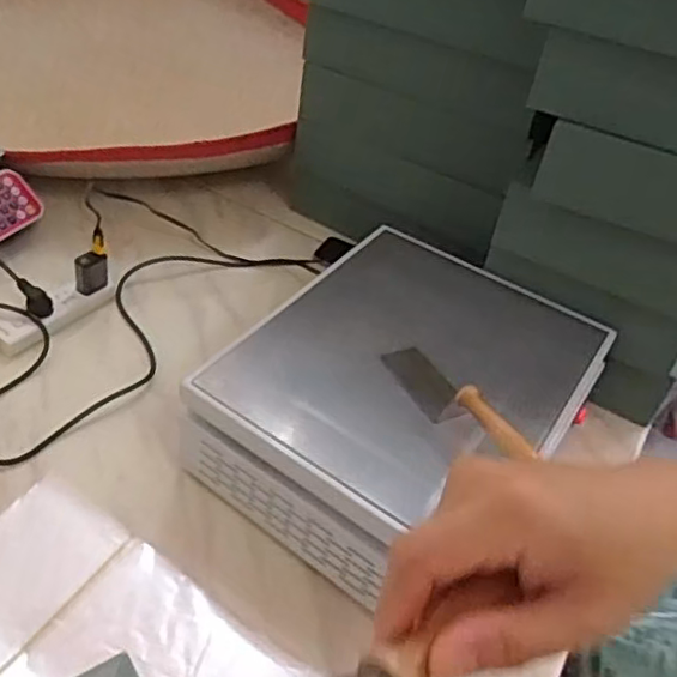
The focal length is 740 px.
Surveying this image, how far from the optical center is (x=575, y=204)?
0.824m

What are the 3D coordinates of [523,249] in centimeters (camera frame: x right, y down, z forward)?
(20.8, -10.7, 88.2)

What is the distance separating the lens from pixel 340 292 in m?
0.875

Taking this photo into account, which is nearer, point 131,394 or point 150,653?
point 150,653

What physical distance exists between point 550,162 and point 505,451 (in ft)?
1.048

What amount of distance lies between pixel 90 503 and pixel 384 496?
317 millimetres

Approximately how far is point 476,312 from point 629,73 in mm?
309

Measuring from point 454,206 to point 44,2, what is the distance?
93.0 cm

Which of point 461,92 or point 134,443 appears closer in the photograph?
point 134,443

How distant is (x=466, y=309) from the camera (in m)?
0.904

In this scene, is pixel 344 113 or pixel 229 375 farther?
pixel 344 113

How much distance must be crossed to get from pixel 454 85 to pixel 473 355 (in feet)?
1.166

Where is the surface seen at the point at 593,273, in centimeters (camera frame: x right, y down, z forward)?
(27.9, -7.7, 86.4)

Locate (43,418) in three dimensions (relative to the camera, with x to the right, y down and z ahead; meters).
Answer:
(-0.335, 0.089, 0.811)

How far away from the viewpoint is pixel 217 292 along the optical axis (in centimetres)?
103.3

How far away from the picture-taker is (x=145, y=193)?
115.5cm

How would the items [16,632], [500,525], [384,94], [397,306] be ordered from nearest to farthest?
1. [500,525]
2. [16,632]
3. [397,306]
4. [384,94]

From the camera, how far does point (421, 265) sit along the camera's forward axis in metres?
0.940

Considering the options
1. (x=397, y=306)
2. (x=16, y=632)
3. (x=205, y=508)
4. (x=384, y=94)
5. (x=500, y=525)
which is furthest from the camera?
(x=384, y=94)

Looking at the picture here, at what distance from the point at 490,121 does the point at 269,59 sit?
26.30 inches

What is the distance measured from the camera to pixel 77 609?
26.70 inches

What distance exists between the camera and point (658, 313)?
86.2 cm

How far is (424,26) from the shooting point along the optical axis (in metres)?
0.892
